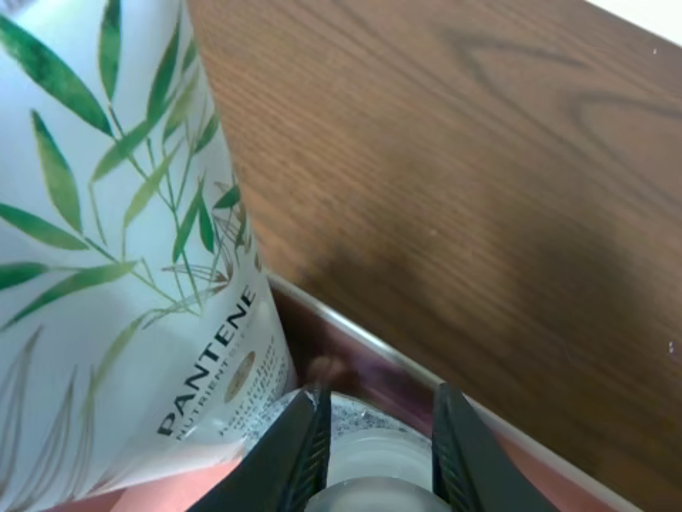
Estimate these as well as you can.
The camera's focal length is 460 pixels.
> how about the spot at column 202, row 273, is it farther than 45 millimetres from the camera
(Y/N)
Y
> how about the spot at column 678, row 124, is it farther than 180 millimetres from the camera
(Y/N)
Y
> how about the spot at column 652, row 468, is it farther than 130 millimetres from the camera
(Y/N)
Y
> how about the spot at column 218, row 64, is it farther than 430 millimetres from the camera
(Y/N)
N
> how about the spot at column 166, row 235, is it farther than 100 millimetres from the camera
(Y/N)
N
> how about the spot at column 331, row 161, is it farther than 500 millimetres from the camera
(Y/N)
N
